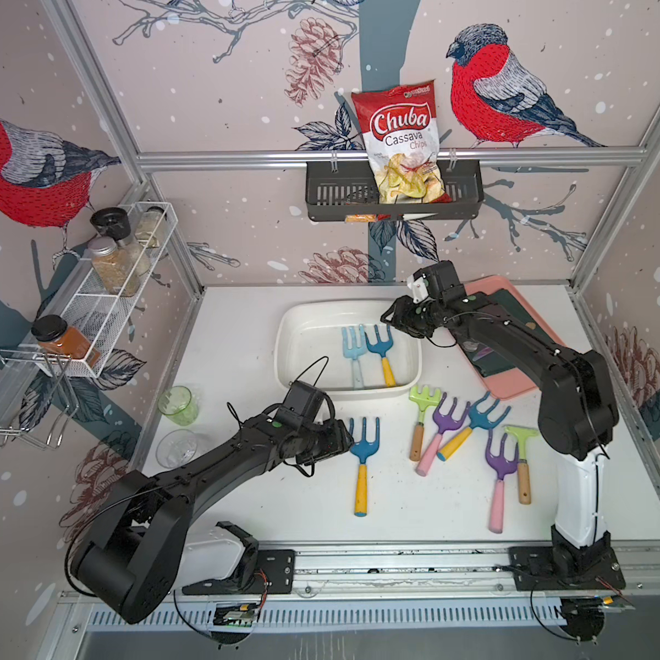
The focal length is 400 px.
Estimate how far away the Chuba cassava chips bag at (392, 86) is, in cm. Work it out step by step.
True size ≈ 18.1 cm
Endpoints: (351, 92), (433, 80)
Size in the image = √((433 - 351)² + (92 - 80)²) = 83 px
Depth = focal length · true size / size in the image = 400 · 18.1 / 83 = 87.2 cm
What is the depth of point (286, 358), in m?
1.05
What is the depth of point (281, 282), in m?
1.27
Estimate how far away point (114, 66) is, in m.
0.81
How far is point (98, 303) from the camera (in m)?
0.77
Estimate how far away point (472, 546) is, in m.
0.78
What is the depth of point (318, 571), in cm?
75.9
